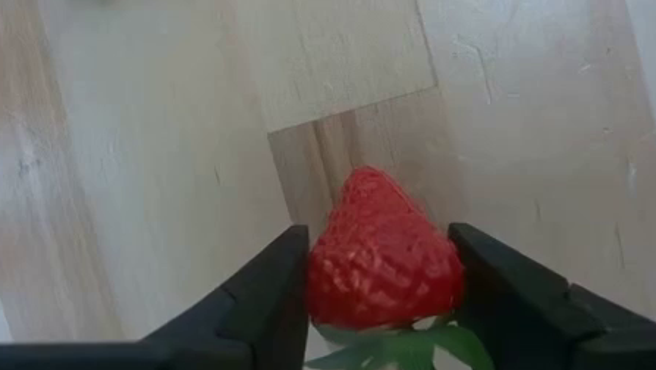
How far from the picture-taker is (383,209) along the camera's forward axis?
0.097 meters

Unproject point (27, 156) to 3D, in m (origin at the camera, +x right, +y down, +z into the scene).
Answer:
(-0.083, -0.008, 0.132)

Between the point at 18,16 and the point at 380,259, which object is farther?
the point at 18,16

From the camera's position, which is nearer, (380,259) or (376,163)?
(380,259)

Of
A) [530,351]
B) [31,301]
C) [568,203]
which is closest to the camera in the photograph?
[530,351]

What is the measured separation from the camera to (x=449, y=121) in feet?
0.390

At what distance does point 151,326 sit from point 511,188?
10.3cm

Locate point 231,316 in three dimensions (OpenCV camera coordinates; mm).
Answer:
(-13, 18, 65)

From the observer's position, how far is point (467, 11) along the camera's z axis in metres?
0.113

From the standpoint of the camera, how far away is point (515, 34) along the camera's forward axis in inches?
4.45

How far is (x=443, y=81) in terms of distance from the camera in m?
0.117

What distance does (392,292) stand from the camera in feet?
0.278

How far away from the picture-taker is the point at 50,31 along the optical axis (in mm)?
126

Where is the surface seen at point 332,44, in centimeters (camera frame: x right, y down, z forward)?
(0.1, -3.6, 12.0)

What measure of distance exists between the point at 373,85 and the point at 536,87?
0.040 meters

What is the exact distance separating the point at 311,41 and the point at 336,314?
6.9 cm

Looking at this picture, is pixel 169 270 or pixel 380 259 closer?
pixel 380 259

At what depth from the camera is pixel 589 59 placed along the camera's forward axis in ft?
0.367

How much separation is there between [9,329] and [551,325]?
147 mm

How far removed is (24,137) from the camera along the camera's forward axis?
13.2 cm

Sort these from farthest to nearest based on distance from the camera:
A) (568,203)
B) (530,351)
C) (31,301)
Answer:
(31,301), (568,203), (530,351)

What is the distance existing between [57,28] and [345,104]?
0.080 m

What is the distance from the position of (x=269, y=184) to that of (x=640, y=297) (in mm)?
98
